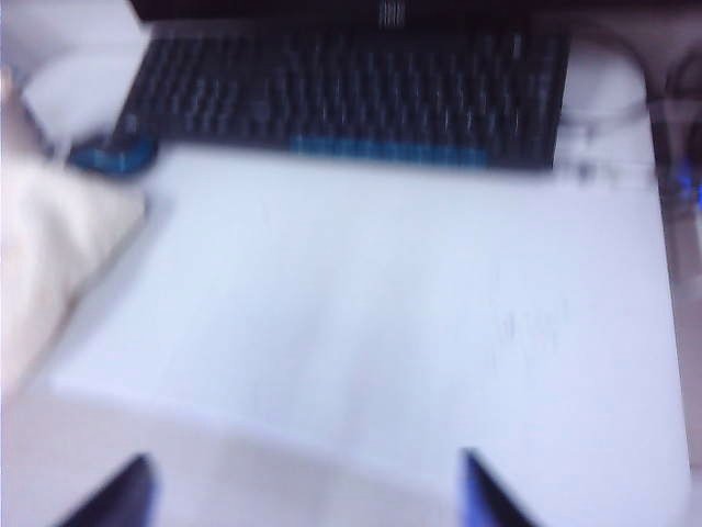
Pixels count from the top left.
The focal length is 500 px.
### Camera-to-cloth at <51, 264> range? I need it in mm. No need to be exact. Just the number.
394

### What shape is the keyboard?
A long rectangle

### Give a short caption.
A blurry view of a white desk with a dark keyboard, a mouse and a pale cloth-like item.

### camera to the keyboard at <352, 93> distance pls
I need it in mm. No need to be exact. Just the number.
470

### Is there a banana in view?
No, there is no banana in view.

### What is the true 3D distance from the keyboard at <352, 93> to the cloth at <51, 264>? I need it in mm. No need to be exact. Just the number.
295

